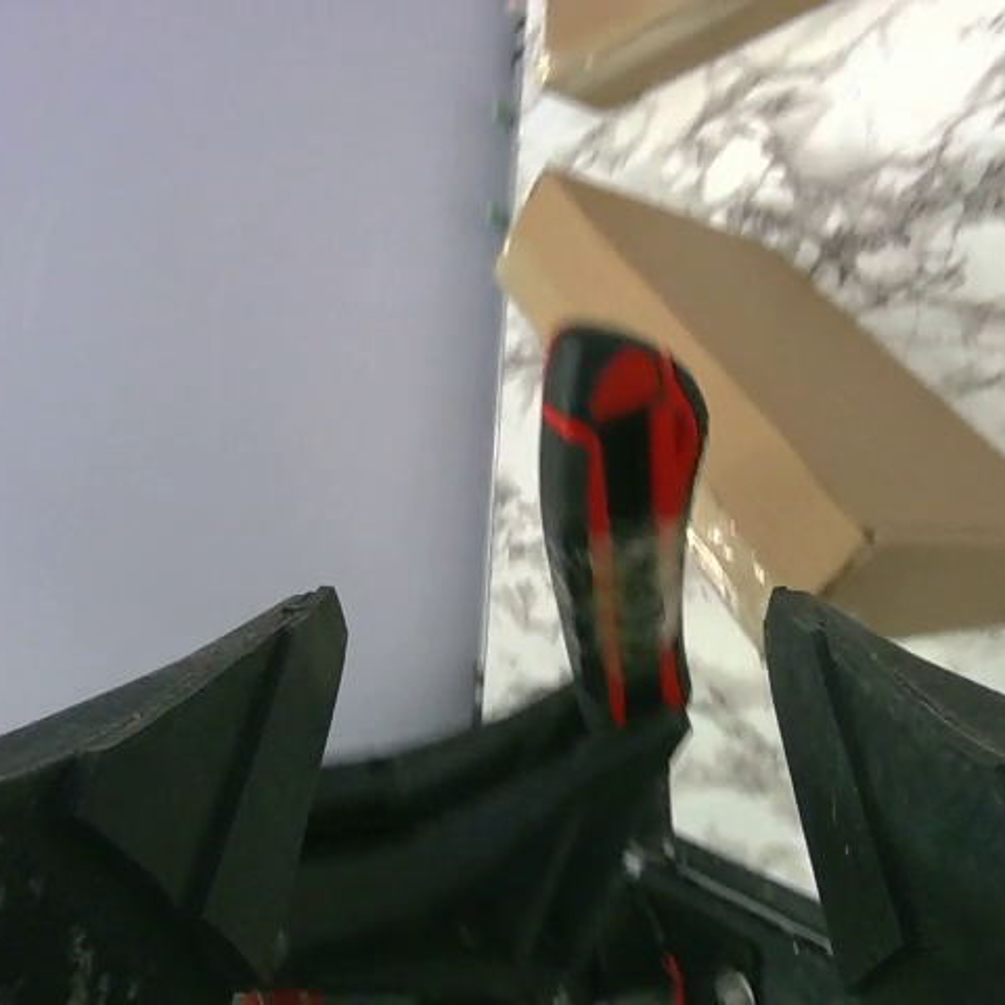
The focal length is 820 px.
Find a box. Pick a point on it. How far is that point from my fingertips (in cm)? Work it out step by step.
Where the fingertips would meet: pixel (549, 616), depth ≈ 14.9 cm
Box: pixel (853, 493), depth ≈ 27.6 cm
Forward = object depth − fingertip depth = 27.6 − 14.9 = 12.7 cm
Right of the fingertips ≈ 9.7 cm
Down from the fingertips ≈ -2.5 cm
Distance = √(forward² + right² + down²) = √(12.7² + 9.7² + (-2.5)²) = 16.2 cm
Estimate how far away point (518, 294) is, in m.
0.418
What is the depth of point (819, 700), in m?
0.116
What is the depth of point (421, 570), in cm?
77.6
